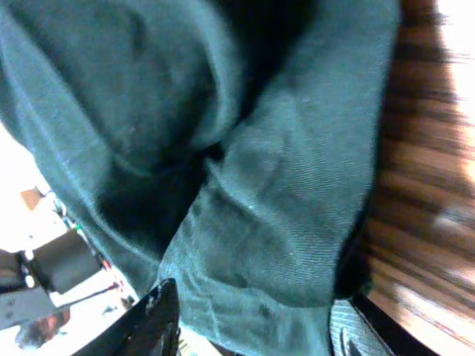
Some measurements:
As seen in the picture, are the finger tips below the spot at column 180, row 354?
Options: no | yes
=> no
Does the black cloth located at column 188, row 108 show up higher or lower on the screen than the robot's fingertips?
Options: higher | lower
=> higher
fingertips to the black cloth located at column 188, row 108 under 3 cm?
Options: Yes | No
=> No
